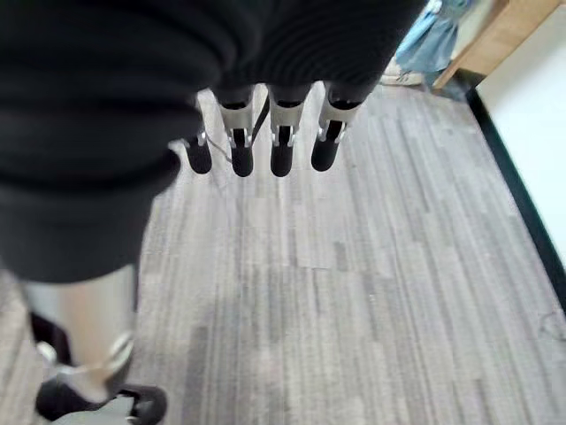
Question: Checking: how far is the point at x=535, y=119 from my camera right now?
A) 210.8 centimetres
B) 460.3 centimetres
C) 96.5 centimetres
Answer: C

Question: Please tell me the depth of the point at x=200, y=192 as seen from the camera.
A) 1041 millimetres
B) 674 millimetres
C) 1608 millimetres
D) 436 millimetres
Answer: B

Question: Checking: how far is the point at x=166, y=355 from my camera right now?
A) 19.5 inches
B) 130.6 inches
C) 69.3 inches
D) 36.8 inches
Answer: A

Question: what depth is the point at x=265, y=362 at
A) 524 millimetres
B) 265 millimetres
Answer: A

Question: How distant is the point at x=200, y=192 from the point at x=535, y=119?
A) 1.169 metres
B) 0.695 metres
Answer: A

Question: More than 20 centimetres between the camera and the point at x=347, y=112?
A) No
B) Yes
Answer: A

